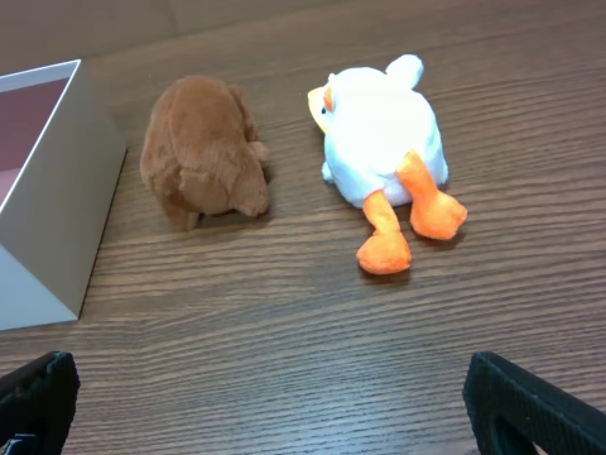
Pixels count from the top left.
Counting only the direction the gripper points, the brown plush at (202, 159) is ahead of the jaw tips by 7 inches.
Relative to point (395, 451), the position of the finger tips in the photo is higher.
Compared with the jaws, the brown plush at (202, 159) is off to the left.
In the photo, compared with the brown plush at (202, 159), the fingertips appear lower.
